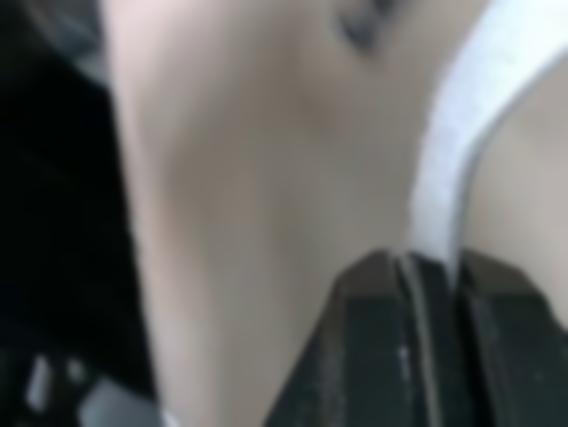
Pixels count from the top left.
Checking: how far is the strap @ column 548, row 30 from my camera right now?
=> The distance between the camera and the strap @ column 548, row 30 comes out to 0.076 m.
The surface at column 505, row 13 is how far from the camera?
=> The surface at column 505, row 13 lies at roughly 0.080 m from the camera.
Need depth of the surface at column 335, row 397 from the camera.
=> Seen from the camera, the surface at column 335, row 397 lies at a depth of 0.064 m.
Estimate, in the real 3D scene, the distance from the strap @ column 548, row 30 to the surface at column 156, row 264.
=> Between the strap @ column 548, row 30 and the surface at column 156, row 264, the distance is 0.235 m.
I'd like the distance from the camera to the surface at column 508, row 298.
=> The range from the camera to the surface at column 508, row 298 is 0.071 m.
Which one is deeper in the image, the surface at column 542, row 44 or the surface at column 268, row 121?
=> Checking the surface at column 268, row 121 against the surface at column 542, row 44, the farther from the camera turns out to be the surface at column 268, row 121.
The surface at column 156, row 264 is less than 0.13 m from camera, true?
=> no
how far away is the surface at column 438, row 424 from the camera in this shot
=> Along the camera's viewing axis, the surface at column 438, row 424 is 0.062 m out.
